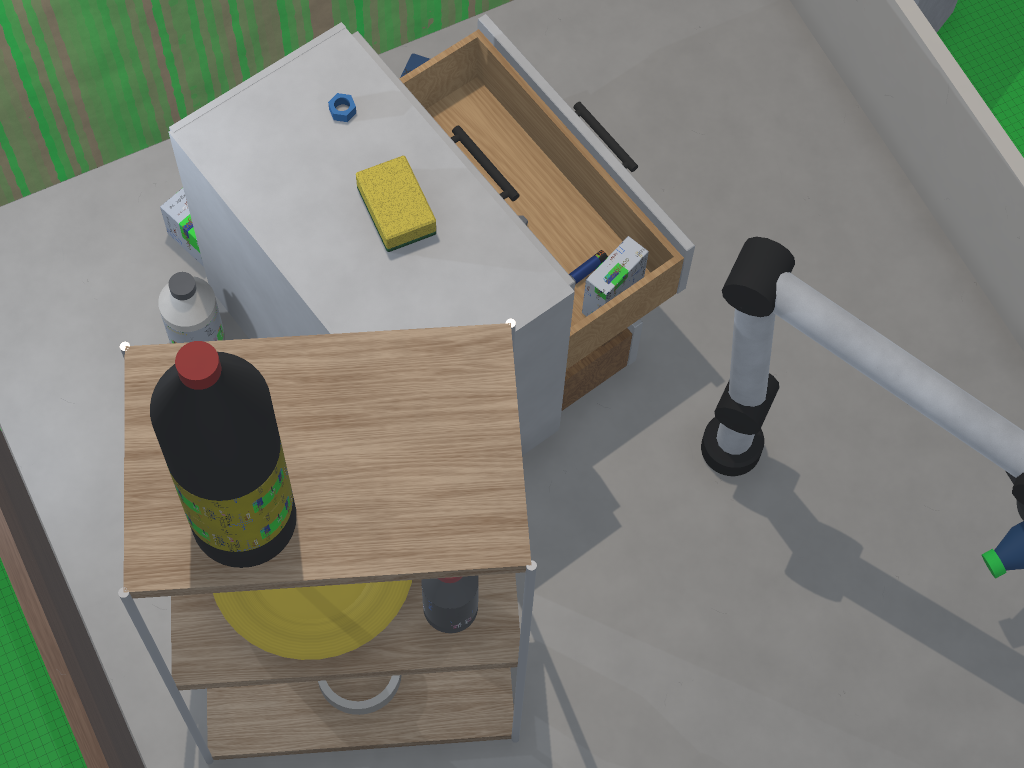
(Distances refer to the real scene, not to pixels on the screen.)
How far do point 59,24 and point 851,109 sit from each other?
1053 mm

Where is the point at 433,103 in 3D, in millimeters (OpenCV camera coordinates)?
(-94, -336, 2329)

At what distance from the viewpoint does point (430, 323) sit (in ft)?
6.411

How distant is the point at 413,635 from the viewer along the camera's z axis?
6.168 feet

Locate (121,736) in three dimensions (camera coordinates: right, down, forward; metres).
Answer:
(-0.502, 0.453, 2.499)

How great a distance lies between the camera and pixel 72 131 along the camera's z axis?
2.819 meters

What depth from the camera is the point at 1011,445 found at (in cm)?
186.9

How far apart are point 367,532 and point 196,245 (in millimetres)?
811

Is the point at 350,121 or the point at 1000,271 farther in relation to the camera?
the point at 1000,271

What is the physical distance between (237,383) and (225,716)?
846mm

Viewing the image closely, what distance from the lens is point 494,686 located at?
215.2 centimetres

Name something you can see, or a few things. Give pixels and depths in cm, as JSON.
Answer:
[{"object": "nut", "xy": [342, 101], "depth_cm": 205.3}, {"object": "bottle", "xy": [450, 602], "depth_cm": 179.8}]

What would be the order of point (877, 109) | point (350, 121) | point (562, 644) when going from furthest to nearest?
point (877, 109) > point (562, 644) > point (350, 121)

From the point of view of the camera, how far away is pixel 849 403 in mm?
2322

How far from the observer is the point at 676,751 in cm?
214.4

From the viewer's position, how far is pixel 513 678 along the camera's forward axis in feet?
7.133

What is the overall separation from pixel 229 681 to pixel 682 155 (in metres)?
0.962

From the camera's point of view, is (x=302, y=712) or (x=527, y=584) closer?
(x=527, y=584)
